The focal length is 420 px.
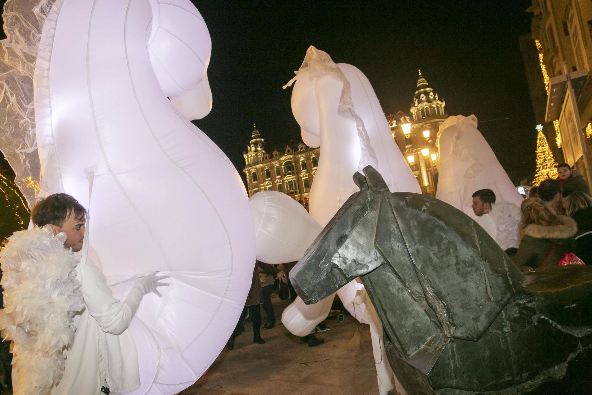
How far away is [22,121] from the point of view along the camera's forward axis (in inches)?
80.4

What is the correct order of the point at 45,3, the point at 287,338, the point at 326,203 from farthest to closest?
the point at 287,338 → the point at 326,203 → the point at 45,3

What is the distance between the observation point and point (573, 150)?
806 inches

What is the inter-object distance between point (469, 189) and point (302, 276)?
14.1 feet

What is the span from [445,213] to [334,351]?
408 centimetres

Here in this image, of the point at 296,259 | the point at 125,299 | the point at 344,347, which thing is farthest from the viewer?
the point at 344,347

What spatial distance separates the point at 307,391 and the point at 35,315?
9.37 ft

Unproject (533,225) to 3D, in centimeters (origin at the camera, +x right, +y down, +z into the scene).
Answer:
(150, 18, 265)

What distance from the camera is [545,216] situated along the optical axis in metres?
2.63

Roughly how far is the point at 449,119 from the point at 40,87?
5600 millimetres

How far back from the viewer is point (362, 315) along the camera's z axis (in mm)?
3329

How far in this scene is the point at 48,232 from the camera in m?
1.63

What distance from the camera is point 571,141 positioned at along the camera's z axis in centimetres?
2025

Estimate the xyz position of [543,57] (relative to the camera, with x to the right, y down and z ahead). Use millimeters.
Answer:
(15828, -8932, 26646)

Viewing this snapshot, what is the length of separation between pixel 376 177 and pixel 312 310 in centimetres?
179

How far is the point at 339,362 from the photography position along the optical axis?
15.1ft

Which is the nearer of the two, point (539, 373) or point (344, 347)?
point (539, 373)

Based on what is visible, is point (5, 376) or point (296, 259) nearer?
point (296, 259)

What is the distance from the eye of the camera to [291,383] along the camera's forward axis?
4164mm

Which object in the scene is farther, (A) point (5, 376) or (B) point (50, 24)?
(A) point (5, 376)

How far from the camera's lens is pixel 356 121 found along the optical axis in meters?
3.16

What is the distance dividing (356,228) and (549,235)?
1772mm

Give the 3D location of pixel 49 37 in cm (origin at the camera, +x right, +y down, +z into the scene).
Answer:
(-124, -81, 208)
